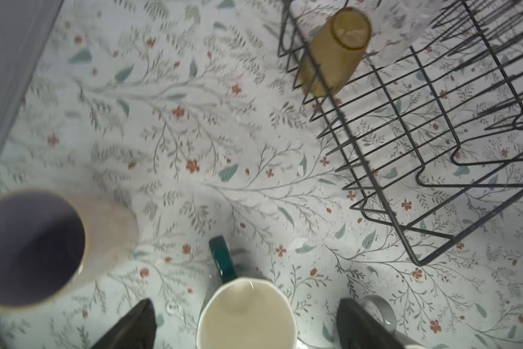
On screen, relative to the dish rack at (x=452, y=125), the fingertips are lower.
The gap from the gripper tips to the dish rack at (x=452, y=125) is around 450 mm.
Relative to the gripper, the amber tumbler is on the right.
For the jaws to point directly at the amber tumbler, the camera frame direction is up.
